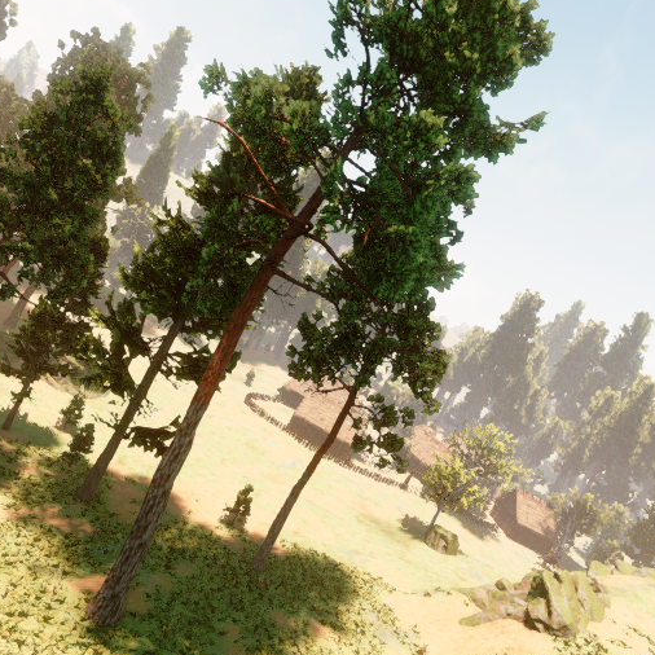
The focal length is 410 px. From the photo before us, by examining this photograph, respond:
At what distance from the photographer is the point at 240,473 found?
4613 cm

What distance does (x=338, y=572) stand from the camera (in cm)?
3273

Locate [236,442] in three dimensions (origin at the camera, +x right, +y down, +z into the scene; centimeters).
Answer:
(-1179, 1490, 5439)

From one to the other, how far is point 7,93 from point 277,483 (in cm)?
7034

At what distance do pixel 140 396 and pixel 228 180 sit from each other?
618 inches

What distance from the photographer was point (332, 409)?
3034 inches

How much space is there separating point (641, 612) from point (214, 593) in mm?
29820

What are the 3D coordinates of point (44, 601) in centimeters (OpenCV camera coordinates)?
(-1253, 1215, 1884)

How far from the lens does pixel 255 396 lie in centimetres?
7825

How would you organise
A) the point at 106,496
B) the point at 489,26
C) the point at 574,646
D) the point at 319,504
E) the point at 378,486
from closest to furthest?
1. the point at 489,26
2. the point at 574,646
3. the point at 106,496
4. the point at 319,504
5. the point at 378,486

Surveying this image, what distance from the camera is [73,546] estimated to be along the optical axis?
23.5m

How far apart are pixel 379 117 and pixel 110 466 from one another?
34305mm

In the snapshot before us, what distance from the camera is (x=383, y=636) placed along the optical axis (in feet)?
85.4

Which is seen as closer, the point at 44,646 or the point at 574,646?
the point at 44,646

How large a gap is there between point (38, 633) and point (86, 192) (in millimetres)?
22483

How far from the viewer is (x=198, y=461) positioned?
44164 mm

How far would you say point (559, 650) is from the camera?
23821 millimetres

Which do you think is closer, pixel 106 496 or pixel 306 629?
pixel 306 629

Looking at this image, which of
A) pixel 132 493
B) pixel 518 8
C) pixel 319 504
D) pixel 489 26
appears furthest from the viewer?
pixel 319 504

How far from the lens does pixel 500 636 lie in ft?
84.3

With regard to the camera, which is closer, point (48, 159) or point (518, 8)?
point (518, 8)

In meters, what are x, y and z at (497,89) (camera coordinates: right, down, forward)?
(7.23, -10.05, 17.24)

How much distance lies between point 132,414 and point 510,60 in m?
29.4
